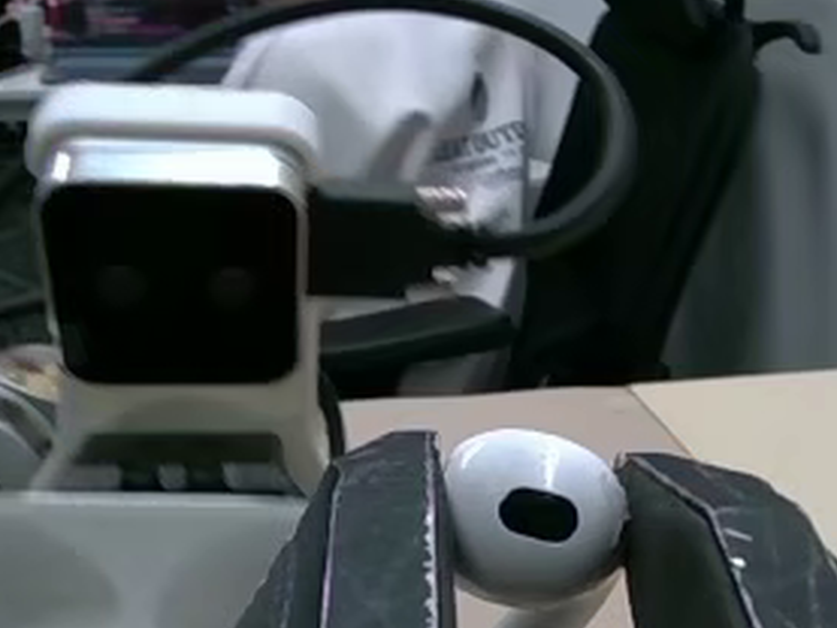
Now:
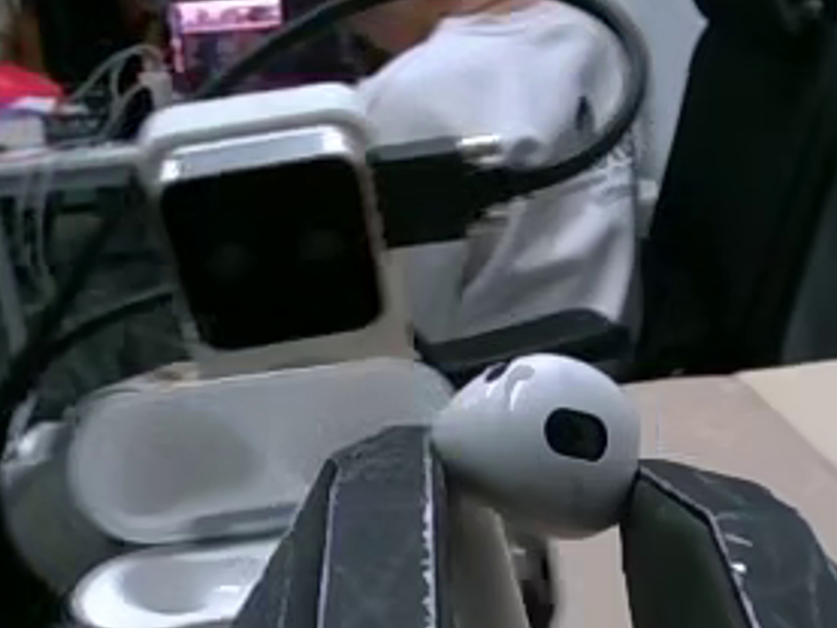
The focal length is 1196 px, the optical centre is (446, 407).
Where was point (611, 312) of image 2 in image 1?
[494, 300]
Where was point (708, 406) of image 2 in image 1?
[602, 421]
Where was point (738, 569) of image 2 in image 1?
on the gripper
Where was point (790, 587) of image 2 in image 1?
on the gripper
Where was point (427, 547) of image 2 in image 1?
on the gripper
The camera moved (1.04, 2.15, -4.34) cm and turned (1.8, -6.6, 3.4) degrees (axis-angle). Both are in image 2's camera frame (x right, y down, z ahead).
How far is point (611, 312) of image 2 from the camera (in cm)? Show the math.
Same point in image 1: (494, 300)
Lens distortion: small
With the camera's turn undone = (494, 300) rotated by (-1.8, 6.6, -3.4) degrees = (627, 330)
Parallax in y = 330 - 312 = 18 px
Pixels from centre = 330 - 407 = -77 px
Depth = (focal length * move down - pixels from centre * move ahead) / parallax = (1196 * 2.15 - (-77) * (-4.34)) / 18 = (2571.4 - 334.18) / 18 = 2237.22 / 18 = 124.3 cm
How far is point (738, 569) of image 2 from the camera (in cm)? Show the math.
Same point in image 1: it moves with the camera, so can't triangulate
Depth by eye ≈ 7.5 cm
